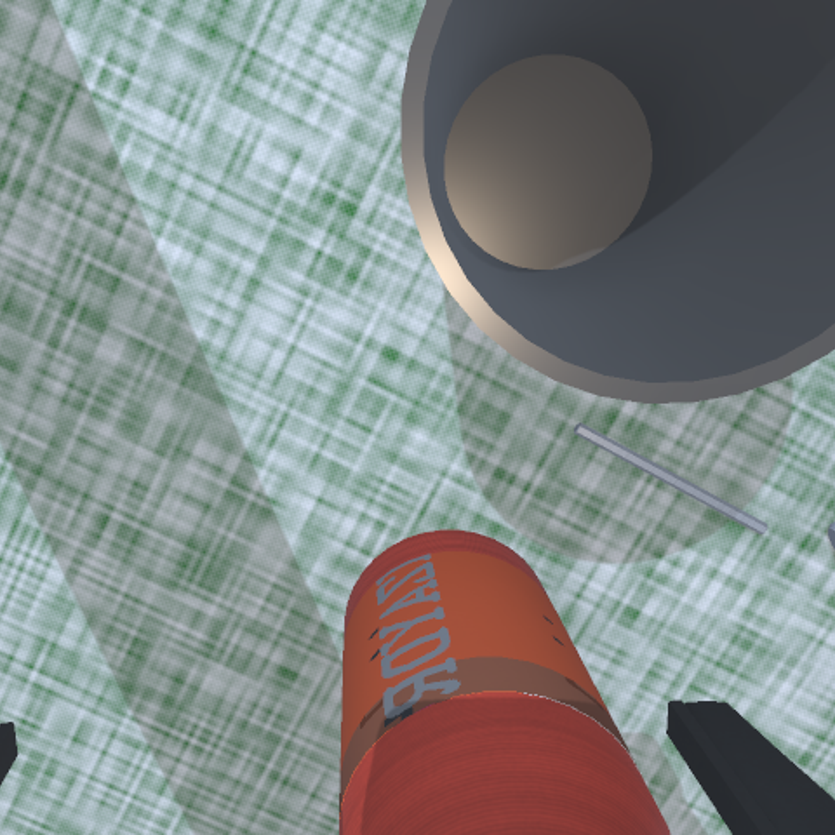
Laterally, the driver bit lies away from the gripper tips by 0.082 m to the right.
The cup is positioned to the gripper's right.
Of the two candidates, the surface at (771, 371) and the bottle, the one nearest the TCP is the bottle.
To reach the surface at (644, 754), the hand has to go right.
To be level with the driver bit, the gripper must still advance 0.090 m.
